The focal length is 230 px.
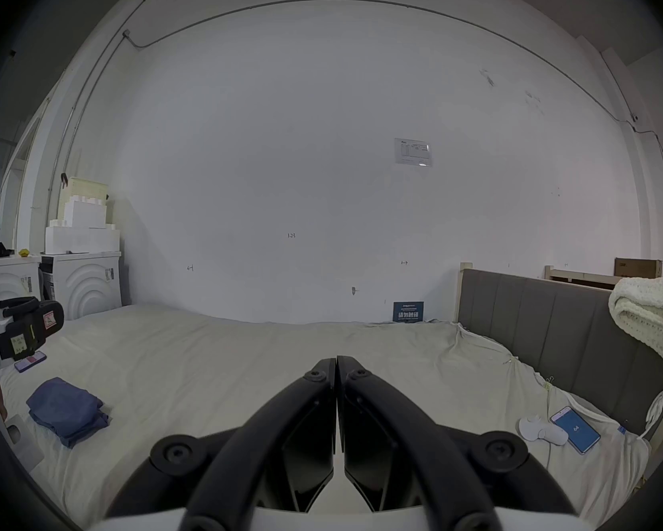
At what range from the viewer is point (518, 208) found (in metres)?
1.139

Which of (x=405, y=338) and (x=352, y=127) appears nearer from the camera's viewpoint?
(x=405, y=338)

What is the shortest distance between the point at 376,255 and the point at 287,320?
60.4cm

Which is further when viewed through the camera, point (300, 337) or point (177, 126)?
point (177, 126)

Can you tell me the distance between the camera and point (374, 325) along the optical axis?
1.085m

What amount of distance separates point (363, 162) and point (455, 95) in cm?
88.6

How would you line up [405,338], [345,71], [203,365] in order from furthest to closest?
[345,71], [405,338], [203,365]

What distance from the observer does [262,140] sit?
45.77 inches

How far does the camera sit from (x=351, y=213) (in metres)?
1.178

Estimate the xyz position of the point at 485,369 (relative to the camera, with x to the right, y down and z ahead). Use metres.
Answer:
(0.489, 0.337, 0.567)

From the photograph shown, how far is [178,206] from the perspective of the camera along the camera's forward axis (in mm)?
1201

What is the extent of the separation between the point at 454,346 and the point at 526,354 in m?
0.288

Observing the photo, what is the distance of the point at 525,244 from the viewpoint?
3.778ft

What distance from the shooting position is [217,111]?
1.152 m

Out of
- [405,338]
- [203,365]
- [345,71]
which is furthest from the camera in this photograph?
[345,71]

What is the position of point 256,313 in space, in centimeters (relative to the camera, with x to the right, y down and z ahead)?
(-42.0, 27.2, 121.7)

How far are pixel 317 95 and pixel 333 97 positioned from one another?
9.9 cm

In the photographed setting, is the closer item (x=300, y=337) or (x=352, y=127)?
(x=300, y=337)

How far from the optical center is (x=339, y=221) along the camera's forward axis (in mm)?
1182

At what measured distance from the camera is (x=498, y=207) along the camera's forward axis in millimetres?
1146

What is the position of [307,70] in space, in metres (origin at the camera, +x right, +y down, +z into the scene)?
(-0.172, -1.277, 1.118)

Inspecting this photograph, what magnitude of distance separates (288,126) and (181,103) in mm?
934

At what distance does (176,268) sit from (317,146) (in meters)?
1.137
